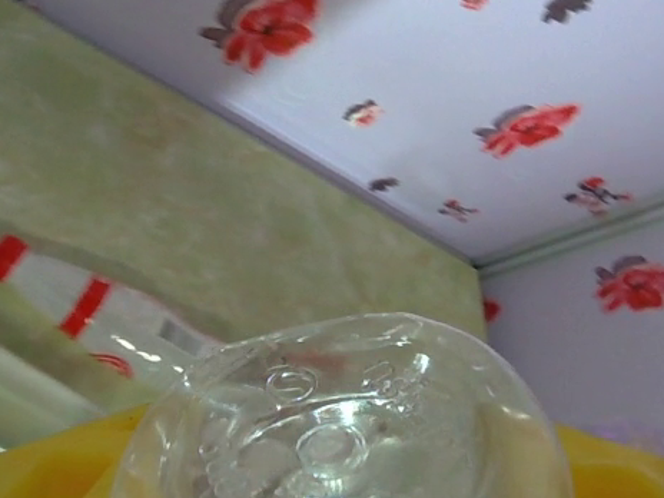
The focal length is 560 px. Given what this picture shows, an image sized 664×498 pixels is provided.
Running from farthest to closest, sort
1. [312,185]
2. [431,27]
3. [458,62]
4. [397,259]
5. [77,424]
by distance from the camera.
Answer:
[397,259] > [312,185] > [458,62] > [431,27] > [77,424]

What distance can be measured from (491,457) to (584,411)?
0.831 meters

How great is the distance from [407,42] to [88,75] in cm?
29.8

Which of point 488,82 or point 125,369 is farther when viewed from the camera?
point 488,82

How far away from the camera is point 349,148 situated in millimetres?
684

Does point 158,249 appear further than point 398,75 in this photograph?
No

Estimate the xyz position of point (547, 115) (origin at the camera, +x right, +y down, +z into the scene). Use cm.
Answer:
(25.0, -15.6, 64.5)

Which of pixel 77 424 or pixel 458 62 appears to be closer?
pixel 77 424

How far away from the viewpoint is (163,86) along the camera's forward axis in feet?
1.802

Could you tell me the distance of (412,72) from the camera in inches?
22.67

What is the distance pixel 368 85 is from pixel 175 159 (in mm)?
216

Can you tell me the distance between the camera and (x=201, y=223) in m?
0.529

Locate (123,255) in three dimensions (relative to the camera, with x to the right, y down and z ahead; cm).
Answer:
(-17.0, 0.5, 45.7)

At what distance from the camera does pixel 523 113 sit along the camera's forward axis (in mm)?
641

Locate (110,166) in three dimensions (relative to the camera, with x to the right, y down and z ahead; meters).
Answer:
(-0.189, -0.070, 0.474)

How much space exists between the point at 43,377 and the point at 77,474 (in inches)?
11.73

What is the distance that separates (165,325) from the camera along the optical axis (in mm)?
405

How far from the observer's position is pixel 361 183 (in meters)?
0.751

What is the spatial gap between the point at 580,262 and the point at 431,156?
342 millimetres

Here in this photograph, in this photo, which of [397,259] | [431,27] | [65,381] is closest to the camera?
[65,381]

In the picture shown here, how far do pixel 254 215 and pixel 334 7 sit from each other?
0.219 m

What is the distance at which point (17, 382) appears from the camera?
321 millimetres

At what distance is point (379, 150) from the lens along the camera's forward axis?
27.27 inches
